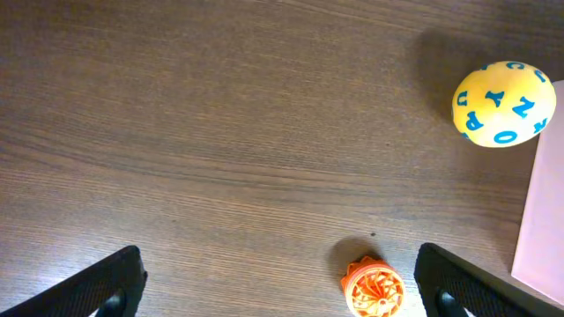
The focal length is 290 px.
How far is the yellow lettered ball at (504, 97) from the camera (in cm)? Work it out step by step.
Real span ≈ 6.3 cm
Endpoints: (504, 62), (504, 146)
Apparent span = 146 - 62 = 84 px
Depth = focal length × real span / apparent span = 290 × 6.3 / 84 = 21.8 cm
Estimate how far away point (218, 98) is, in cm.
25.3
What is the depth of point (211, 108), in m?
0.253
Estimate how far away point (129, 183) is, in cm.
25.5
